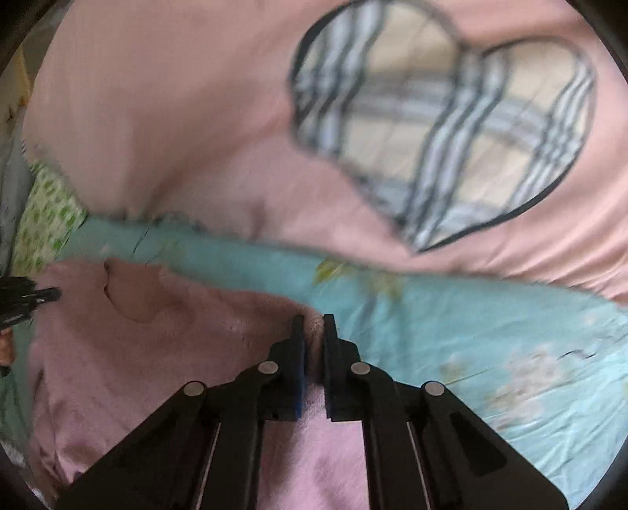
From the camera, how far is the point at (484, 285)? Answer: 16.4cm, roughly.
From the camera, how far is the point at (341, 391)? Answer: 7.1cm, roughly.
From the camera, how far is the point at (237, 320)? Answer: 12.6cm, roughly.
